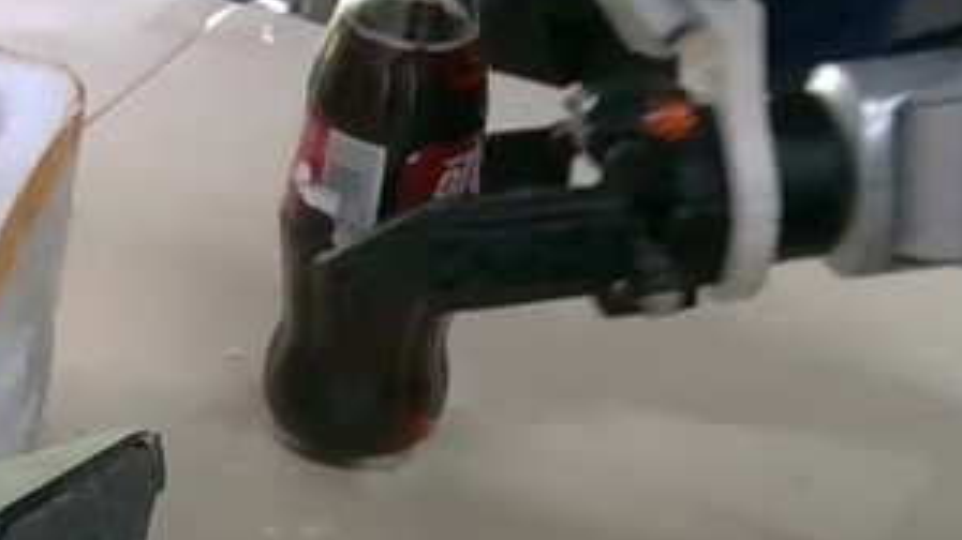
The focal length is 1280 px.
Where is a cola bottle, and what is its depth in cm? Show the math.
Position in the image: (397, 85)
Opposite edges: (303, 132), (478, 160)
Apparent size = √((478 - 303)² + (160 - 132)²) = 177 px
True size ≈ 4.7 cm
Distance from the camera = focal length · true size / apparent size = 1280 · 4.7 / 177 = 34.0 cm
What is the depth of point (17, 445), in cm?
33.7
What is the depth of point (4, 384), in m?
0.308
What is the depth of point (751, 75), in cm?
33.4
